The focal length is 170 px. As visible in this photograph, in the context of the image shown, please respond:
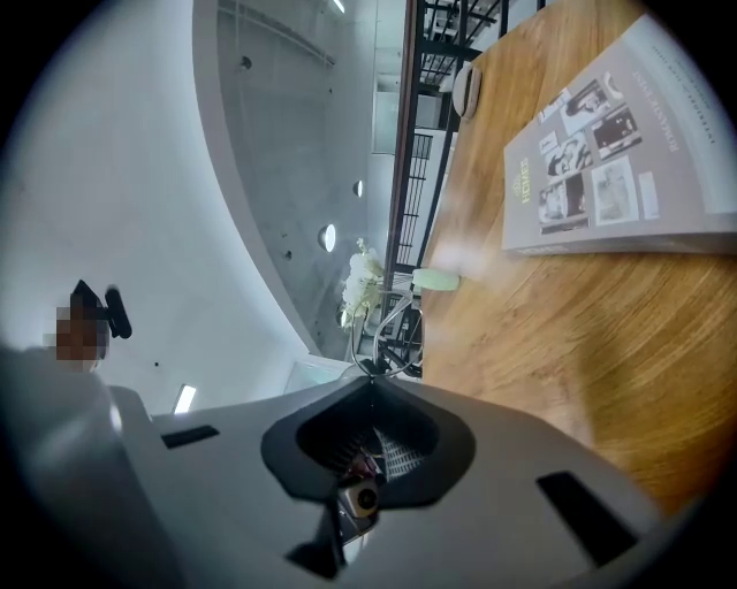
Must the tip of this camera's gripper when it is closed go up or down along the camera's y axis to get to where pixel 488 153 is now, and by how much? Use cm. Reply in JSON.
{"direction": "up", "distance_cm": 36.8}

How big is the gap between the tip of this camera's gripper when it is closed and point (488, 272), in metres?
0.32

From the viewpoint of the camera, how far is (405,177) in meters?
0.75

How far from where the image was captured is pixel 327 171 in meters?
3.82

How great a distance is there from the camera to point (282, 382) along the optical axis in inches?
97.37

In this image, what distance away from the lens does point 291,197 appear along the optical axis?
3027 millimetres

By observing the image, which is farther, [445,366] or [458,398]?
[445,366]

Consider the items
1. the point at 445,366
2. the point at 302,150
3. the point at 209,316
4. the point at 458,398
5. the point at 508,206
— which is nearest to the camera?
the point at 458,398

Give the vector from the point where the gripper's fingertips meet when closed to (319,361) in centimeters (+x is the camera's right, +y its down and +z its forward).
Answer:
(-82.7, 105.1, 262.6)

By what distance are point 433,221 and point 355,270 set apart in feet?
2.50

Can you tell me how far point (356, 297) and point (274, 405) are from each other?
31.5 centimetres

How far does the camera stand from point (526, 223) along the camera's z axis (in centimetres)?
15.5

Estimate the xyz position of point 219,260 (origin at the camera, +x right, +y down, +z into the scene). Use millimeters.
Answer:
(-1530, -355, 1437)

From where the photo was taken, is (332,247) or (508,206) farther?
(332,247)

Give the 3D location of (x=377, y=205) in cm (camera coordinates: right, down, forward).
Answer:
(24.3, -301.4, 544.5)

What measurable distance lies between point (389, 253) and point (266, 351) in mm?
2859

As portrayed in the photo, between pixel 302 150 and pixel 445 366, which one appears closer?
pixel 445 366

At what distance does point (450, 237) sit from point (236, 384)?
141.43 inches

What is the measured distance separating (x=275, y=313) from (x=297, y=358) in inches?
42.99

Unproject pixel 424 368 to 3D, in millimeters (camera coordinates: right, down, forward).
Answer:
(211, 285, 631)

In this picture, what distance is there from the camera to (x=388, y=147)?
4202 mm

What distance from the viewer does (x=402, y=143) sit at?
62.1cm

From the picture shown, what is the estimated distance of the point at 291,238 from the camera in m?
3.32

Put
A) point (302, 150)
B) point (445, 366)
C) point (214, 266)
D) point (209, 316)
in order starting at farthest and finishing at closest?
point (302, 150)
point (209, 316)
point (214, 266)
point (445, 366)

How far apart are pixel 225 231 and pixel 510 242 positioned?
1.71 metres

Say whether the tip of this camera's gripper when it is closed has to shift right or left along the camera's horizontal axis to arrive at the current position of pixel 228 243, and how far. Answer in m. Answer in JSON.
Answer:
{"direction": "left", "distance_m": 1.206}

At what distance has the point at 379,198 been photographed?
5.28 meters
